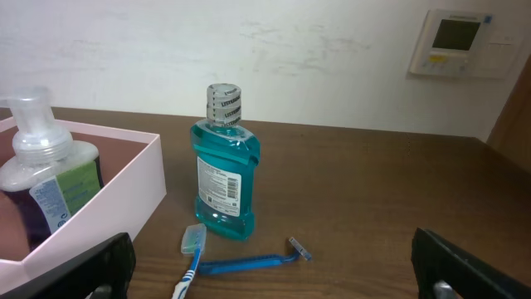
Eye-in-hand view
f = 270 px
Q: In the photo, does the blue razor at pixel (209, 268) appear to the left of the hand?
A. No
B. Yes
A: B
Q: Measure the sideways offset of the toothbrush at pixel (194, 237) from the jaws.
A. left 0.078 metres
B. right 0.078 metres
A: A
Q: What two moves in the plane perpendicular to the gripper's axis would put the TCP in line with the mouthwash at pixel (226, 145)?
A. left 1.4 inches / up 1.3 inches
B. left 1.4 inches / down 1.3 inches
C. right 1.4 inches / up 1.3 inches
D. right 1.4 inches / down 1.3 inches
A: B
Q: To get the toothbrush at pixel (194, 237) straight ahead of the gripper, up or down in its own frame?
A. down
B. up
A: A
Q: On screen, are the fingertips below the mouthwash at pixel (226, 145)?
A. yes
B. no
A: A
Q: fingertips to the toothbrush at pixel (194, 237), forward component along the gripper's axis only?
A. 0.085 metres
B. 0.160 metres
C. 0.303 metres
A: B
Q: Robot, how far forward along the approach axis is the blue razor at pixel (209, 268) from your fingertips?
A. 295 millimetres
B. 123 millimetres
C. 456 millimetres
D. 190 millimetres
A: B
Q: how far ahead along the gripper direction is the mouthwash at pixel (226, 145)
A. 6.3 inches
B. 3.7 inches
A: A
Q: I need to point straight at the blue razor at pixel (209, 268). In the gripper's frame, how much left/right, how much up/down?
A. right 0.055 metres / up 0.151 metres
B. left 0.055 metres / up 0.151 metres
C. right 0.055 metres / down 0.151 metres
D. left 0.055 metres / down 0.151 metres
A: D
